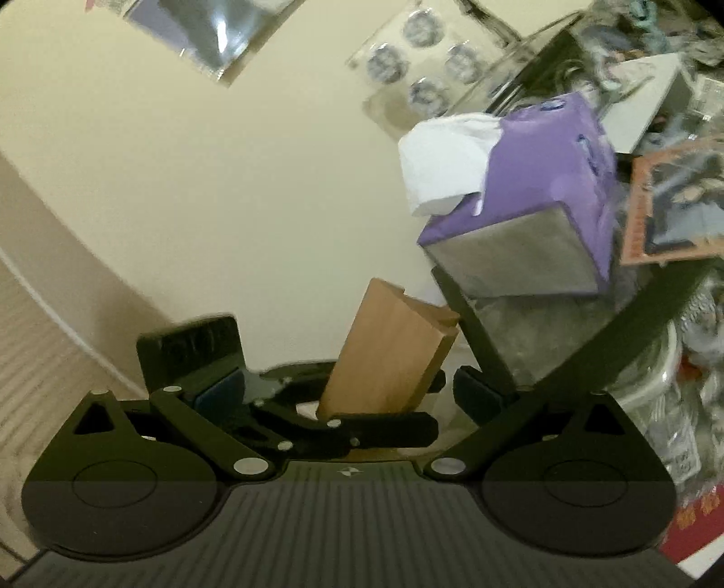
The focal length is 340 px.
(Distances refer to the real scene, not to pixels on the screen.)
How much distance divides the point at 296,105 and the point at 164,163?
23.6 centimetres

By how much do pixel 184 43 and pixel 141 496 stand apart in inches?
24.21

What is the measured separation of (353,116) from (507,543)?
0.506 meters

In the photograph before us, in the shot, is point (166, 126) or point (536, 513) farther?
point (166, 126)

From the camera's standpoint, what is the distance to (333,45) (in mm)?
403

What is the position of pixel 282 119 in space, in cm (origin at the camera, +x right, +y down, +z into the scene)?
(-11.3, -26.5, 44.3)

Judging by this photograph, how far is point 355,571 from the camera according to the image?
3.5cm

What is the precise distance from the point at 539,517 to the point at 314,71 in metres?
0.540

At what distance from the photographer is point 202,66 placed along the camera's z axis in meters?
0.401

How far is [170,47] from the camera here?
14.79 inches

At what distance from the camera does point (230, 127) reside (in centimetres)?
44.3

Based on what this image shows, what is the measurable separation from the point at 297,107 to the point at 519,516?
52.0 centimetres

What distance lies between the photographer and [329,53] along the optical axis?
40.8 cm

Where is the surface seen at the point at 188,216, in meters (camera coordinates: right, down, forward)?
(-0.274, -0.130, 0.484)

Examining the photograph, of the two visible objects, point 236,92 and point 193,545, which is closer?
point 193,545

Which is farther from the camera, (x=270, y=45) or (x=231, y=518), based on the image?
(x=270, y=45)

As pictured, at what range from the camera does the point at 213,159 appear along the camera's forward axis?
0.458 meters

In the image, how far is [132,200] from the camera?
18.40 inches

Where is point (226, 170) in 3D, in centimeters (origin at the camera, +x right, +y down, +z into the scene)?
(-20.2, -19.5, 46.5)

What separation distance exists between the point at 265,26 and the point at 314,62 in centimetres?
11.1

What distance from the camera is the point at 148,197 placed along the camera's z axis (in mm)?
469
